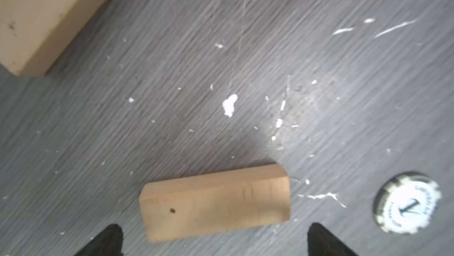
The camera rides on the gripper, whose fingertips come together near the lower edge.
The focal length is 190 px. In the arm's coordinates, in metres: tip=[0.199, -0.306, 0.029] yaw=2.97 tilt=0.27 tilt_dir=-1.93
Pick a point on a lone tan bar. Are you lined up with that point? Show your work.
Lone tan bar: pixel (215, 202)
Where the gripper would land: (209, 230)
Error right in the image ≈ 0.003 m
Error up in the image ≈ 0.015 m
Image right, in the arm's axes = (cos(yaw), sin(yaw)) = (cos(2.97), sin(2.97)) = (-0.985, 0.171)
Image up, in the arm's axes = (-sin(yaw), cos(yaw)) = (-0.171, -0.985)
Move = error right * image right + error up * image up = 0.003 * (-0.985, 0.171) + 0.015 * (-0.171, -0.985) = (-0.006, -0.014) m
Goal = tip + move = (0.199, -0.306) + (-0.006, -0.014) = (0.193, -0.320) m
Distance to move = sqrt((-0.006)^2 + (-0.014)^2) = 0.015 m
Lined up (within 0.02 m)? 0.015 < 0.02, so yes
